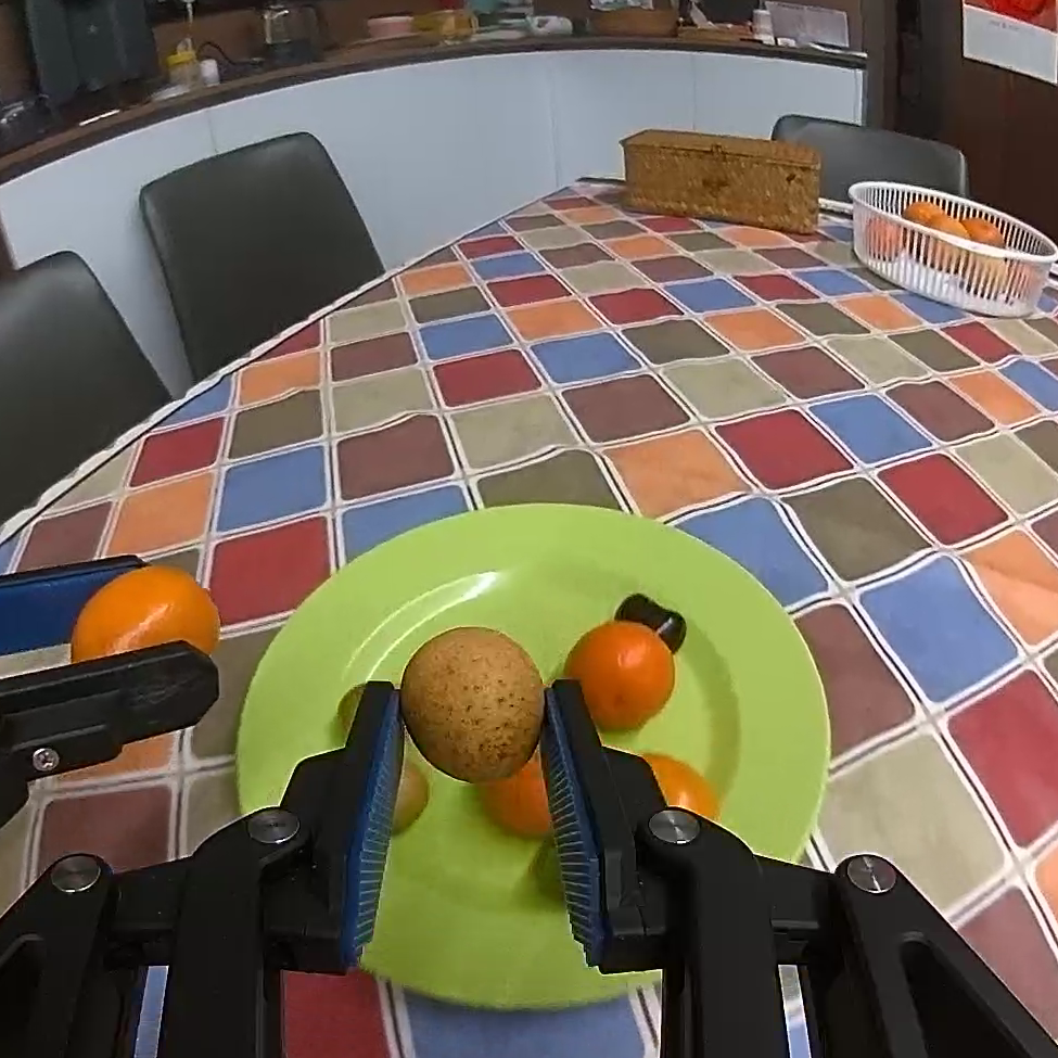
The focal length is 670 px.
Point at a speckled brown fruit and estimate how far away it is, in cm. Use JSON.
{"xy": [470, 685], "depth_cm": 11.2}
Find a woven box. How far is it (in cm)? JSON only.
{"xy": [675, 170], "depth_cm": 72.8}
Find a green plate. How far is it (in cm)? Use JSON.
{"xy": [470, 926], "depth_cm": 17.9}
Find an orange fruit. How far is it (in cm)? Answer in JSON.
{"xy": [144, 607], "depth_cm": 12.8}
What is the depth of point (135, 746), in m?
0.26
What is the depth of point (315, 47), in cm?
129.1
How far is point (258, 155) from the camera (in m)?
0.95
